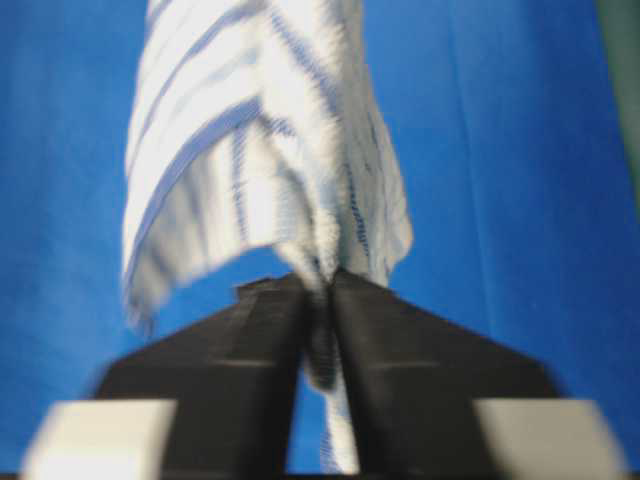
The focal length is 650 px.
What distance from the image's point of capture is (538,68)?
60.5 centimetres

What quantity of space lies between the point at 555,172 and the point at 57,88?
0.44 meters

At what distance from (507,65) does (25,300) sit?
46.6 cm

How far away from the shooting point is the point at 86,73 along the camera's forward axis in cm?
56.1

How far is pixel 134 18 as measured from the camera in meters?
0.58

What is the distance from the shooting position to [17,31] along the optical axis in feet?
1.84

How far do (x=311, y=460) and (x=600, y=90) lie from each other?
1.391 feet

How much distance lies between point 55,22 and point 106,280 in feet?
0.78

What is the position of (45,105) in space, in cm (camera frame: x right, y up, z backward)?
(-22.9, 12.2, -54.9)

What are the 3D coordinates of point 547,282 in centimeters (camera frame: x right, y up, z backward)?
(19.6, -2.8, -55.1)

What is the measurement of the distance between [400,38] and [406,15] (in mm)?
26

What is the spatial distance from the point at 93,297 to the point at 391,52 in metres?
0.34

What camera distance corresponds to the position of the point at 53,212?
526 millimetres

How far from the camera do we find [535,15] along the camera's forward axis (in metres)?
0.62

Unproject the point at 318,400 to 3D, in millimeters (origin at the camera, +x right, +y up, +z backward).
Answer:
(2, -118, -505)

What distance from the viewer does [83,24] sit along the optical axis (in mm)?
572

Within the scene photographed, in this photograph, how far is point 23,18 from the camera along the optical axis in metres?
0.57

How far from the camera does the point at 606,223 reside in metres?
0.57
